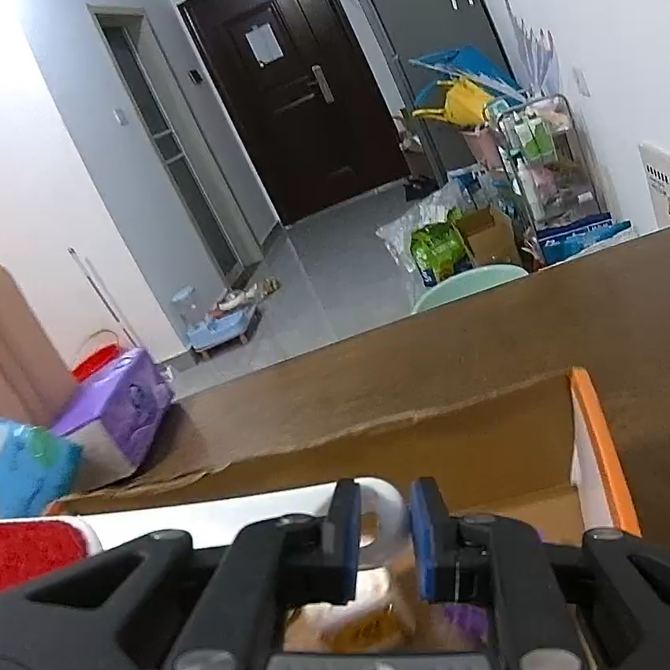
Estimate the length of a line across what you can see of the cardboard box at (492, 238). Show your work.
Actual span ≈ 18.5 cm
Opposite edges: (466, 245), (513, 233)
Span in the image = sqrt((513 - 466)^2 + (245 - 233)^2) = 49 px
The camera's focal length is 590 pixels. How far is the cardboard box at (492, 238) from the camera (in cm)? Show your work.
Distance from the camera = focal length * actual span / span in the image = 590 * 18.5 / 49 = 222.8 cm
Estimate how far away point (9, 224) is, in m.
2.50
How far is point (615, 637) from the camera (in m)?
0.07
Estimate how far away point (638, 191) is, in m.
1.41
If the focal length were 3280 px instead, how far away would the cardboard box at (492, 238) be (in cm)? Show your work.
Distance from the camera = focal length * actual span / span in the image = 3280 * 18.5 / 49 = 1238.4 cm
